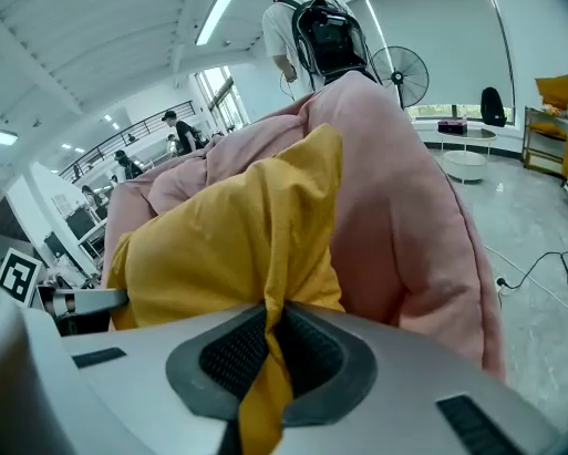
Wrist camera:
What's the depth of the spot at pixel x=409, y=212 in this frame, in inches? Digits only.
5.6

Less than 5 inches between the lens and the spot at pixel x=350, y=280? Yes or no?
No

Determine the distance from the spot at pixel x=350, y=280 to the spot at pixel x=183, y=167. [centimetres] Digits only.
34.8

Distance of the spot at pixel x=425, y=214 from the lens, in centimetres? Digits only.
13.1

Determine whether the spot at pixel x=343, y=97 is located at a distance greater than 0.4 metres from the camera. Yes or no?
No

